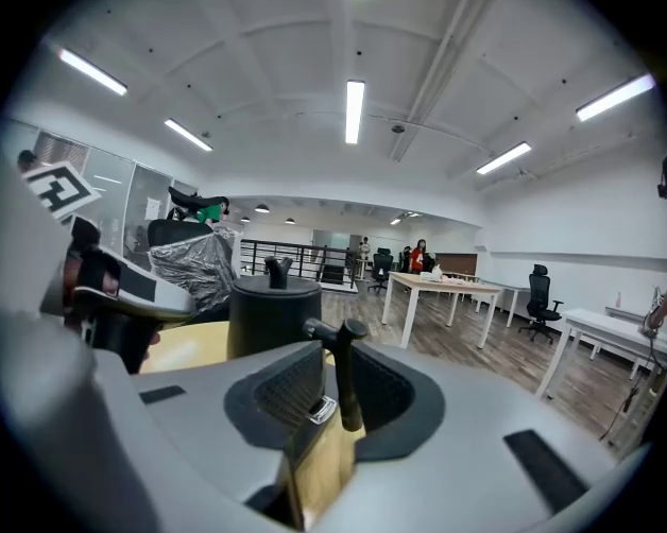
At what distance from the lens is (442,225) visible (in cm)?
493.6

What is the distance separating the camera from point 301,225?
5.246 m

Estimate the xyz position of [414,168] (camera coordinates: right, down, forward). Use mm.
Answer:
(2104, -2538, 3514)

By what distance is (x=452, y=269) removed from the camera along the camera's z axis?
191.61 inches

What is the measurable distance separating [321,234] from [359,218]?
1.372 meters

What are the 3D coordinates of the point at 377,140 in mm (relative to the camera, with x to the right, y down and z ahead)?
(1010, -2884, 3054)

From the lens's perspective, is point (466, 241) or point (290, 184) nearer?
point (290, 184)

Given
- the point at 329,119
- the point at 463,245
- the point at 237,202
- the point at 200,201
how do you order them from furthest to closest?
the point at 237,202, the point at 463,245, the point at 329,119, the point at 200,201

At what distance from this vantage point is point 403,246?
5138 mm

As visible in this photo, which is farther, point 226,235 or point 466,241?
point 466,241

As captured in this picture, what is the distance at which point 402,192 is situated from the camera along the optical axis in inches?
141.67

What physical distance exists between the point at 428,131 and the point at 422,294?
4.155 metres

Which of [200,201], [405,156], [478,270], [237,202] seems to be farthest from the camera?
[237,202]

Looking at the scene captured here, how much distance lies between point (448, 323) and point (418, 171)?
3645mm

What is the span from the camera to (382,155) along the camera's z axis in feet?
11.572

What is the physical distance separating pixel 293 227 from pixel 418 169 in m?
4.159

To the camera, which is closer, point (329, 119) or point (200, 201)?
point (200, 201)

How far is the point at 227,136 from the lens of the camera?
3157mm

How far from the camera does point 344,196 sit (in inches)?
145.26

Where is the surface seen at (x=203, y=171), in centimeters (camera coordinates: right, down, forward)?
(-411.3, -297.7, 380.5)

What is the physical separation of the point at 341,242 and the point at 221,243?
4.520 metres

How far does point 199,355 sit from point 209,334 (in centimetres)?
8.6

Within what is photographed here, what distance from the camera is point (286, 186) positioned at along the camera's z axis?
3746 millimetres
